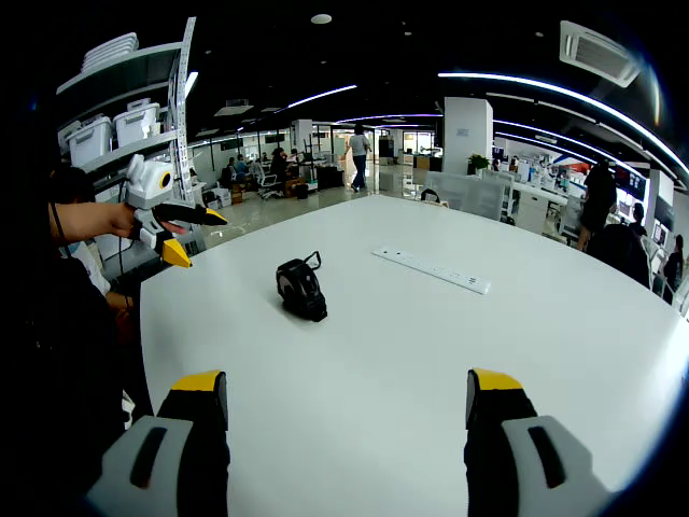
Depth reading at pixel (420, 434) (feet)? 0.6
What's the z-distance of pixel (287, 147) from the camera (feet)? 17.9
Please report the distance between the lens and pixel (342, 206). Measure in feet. 3.3
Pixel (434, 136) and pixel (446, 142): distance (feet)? 1.8
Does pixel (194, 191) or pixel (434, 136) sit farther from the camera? pixel (434, 136)
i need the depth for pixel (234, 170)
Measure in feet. 16.5
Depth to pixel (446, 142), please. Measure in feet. 14.6
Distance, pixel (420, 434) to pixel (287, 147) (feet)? 21.3
